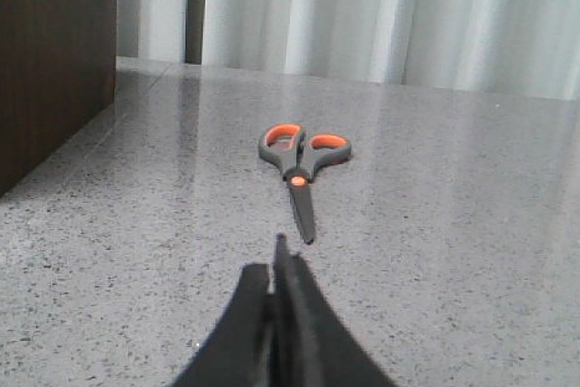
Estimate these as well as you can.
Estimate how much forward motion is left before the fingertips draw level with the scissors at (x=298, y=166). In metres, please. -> 0.34 m
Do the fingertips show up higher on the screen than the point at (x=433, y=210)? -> nope
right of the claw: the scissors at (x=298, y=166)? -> yep
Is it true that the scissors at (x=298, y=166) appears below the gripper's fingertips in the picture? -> nope
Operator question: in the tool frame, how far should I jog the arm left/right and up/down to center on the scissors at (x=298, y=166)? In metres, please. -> right: 0.02 m, down: 0.12 m
